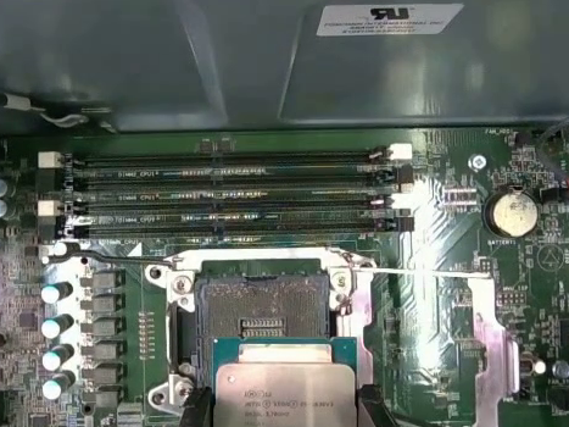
Does the surface at (489, 83) appear deeper in the image than the socket near (254, 312)? -> nope
